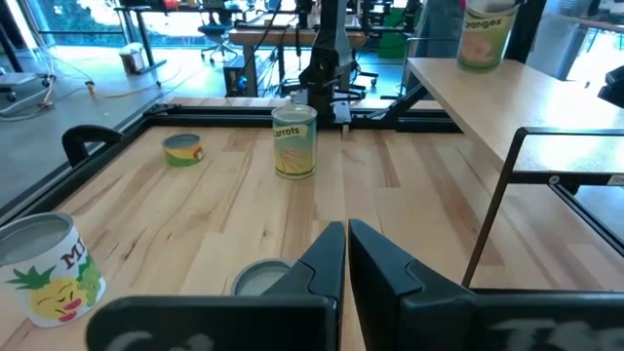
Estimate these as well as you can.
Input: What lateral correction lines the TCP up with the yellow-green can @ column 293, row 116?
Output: 42 mm to the left
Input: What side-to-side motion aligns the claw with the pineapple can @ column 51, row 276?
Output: 232 mm to the left
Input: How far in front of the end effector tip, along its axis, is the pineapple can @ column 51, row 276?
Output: 121 mm
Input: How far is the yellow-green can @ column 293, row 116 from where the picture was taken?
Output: 459 mm
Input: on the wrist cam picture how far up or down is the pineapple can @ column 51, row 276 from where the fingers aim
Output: 111 mm down
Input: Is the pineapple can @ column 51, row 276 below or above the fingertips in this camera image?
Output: below
